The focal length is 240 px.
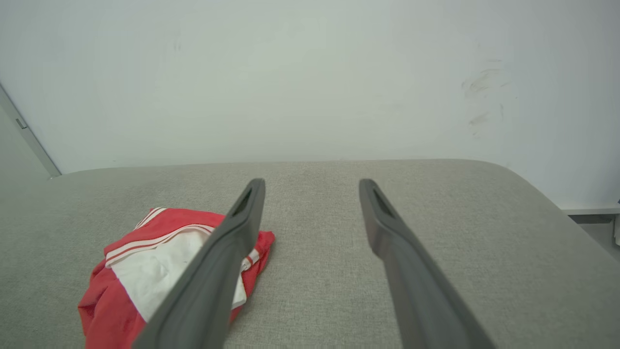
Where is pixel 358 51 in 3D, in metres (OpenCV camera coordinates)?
(0.116, -0.285, 0.555)

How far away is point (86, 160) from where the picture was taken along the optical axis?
0.81m

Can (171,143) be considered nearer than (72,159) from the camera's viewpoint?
Yes

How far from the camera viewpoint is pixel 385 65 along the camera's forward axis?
1.848ft

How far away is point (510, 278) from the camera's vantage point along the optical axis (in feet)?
0.81

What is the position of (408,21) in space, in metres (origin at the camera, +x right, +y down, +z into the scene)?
(0.220, -0.335, 0.516)

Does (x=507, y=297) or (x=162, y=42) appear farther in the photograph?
(x=162, y=42)

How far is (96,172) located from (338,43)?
68.2cm

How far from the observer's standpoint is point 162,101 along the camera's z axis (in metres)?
0.66

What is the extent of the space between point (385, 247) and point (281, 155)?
648 mm

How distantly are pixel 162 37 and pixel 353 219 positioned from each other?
25.34 inches

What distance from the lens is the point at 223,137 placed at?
70.2 centimetres

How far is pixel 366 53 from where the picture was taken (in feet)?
1.82

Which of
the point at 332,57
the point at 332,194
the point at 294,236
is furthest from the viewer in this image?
the point at 332,57

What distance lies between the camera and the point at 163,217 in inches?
11.67

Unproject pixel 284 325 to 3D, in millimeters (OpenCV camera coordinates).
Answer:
(-24, 148, 224)

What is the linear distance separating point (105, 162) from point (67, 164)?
0.18 metres

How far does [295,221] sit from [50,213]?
0.47 metres

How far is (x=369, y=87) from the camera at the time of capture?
0.59m

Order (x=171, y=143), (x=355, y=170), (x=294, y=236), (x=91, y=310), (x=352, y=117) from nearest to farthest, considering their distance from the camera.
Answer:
(x=91, y=310) → (x=294, y=236) → (x=355, y=170) → (x=352, y=117) → (x=171, y=143)

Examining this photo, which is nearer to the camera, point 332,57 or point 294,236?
point 294,236

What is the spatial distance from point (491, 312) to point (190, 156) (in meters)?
0.79

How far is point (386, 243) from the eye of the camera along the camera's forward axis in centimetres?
7.8
